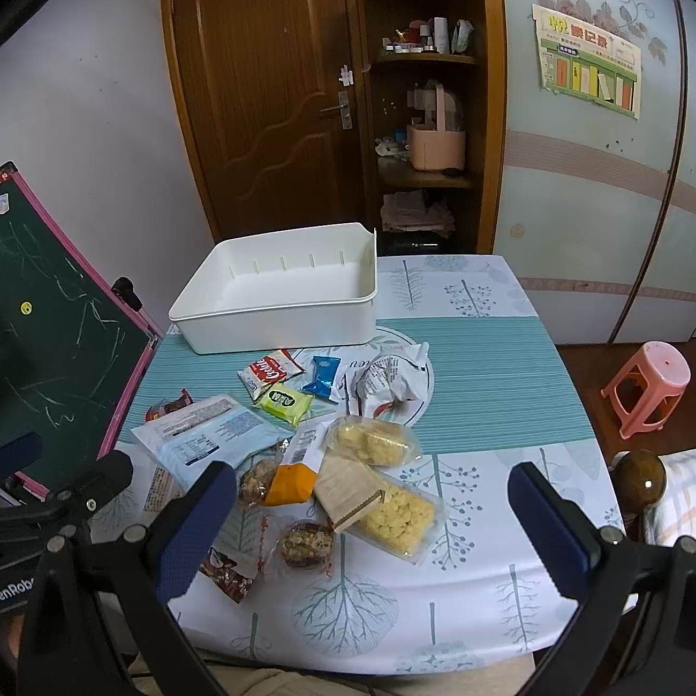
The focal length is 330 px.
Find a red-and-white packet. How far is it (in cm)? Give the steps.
Location: (273, 368)
Endpoints: (245, 387), (293, 358)
Apparent size = sqrt((293 - 245)^2 + (387 - 358)^2) = 56 px
Actual size: about 7.6 cm
Depth = focal length * actual size / apparent size = 330 * 7.6 / 56 = 44.8 cm
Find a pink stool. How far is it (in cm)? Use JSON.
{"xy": [651, 373], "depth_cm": 82.8}
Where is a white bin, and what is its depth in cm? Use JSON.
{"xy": [290, 288], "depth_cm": 57.8}
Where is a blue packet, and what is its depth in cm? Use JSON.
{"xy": [326, 365], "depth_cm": 41.4}
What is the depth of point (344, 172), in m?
1.35
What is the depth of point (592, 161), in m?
0.70
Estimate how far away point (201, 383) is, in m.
0.44
